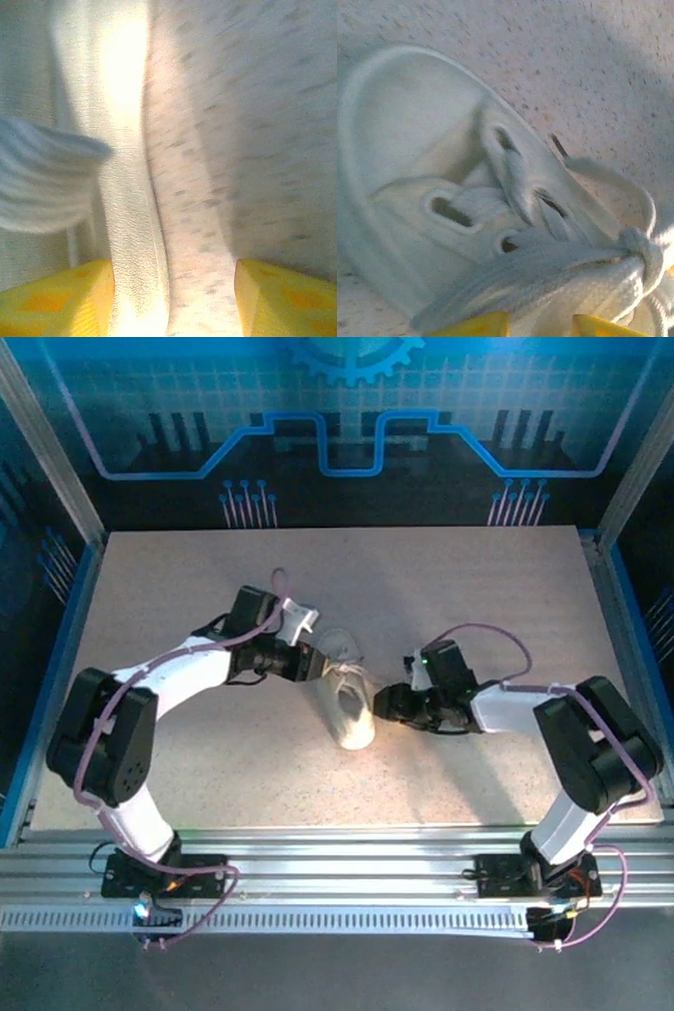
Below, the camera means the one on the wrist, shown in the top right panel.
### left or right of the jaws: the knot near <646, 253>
Right.

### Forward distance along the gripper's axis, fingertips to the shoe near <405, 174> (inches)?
Around 2.0 in.

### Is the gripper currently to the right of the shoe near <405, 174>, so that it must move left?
Yes.

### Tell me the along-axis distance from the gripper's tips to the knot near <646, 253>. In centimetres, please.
Around 1.8 cm.

